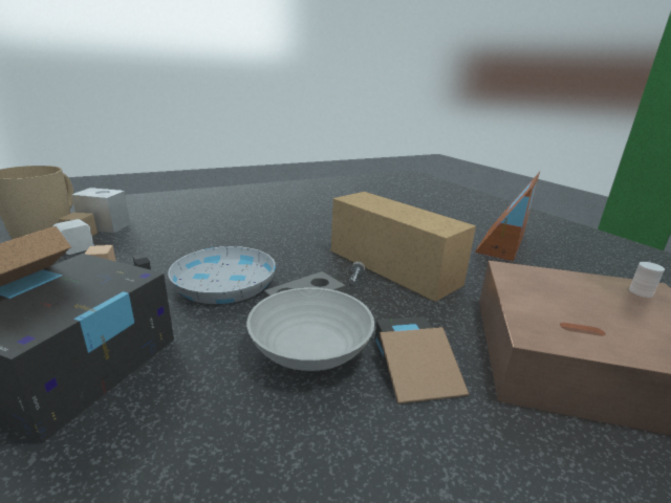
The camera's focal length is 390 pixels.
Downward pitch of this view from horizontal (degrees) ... 24
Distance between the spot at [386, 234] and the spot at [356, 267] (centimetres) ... 6.5
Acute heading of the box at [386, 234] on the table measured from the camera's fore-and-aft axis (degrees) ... 43
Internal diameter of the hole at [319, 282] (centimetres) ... 2.5
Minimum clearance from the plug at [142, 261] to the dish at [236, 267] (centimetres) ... 4.2
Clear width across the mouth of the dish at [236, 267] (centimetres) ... 13.6
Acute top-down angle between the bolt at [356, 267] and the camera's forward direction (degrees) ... 14
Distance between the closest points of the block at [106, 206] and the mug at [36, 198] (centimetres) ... 0.7
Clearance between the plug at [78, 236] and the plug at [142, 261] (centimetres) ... 10.0
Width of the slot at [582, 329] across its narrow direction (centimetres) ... 1.5
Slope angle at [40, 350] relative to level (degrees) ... 89
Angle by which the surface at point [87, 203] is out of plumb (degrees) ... 0
